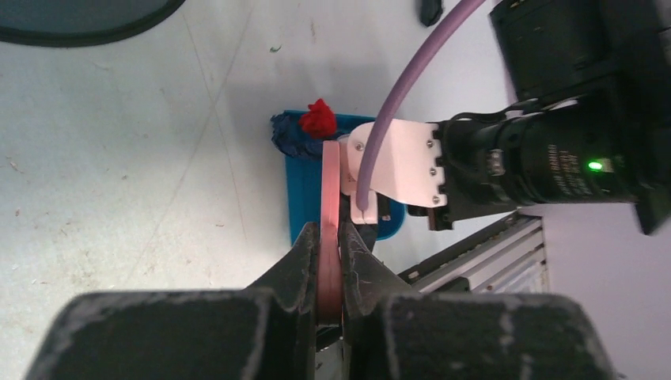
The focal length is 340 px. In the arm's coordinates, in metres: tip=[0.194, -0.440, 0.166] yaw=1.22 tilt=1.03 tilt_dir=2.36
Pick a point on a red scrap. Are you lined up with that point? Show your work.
Red scrap: at (317, 123)
Spot straight below the gripper: (225, 214)
Offset right in the image: about 0.063 m
Offset up in the image: about 0.074 m
Image right, in the arm's axes = (cos(yaw), sin(yaw)) = (cos(1.22), sin(1.22)) = (0.344, 0.939)
Image up, in the arm's axes = (-sin(yaw), cos(yaw)) = (-0.939, 0.344)
Move = offset right * image right + offset up * image up = 0.063 * (0.344, 0.939) + 0.074 * (-0.939, 0.344) = (-0.048, 0.085) m
Goal = tip + move = (0.194, -0.440) + (-0.048, 0.085) = (0.146, -0.355) m
Distance to move = sqrt((-0.048)^2 + 0.085^2) = 0.098 m
Lined up (within 0.02 m)? 0.098 >= 0.02, so no
